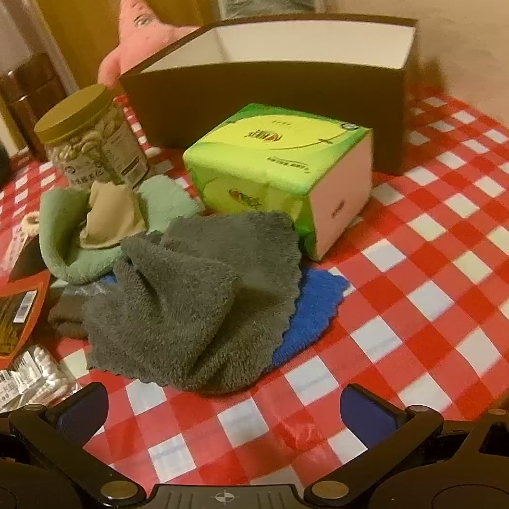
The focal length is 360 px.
**In the picture, is the lime-green pack further left or further right than the grey plush cloth near (196,313)?**
right

**So the gripper opens to 30 centimeters. Is the grey plush cloth near (196,313) too wide for it? Write 1 for yes and 0 for no.**
0

**Vertically in the image, from the lime-green pack to the grey plush cloth near (196,313): up or down?**
down

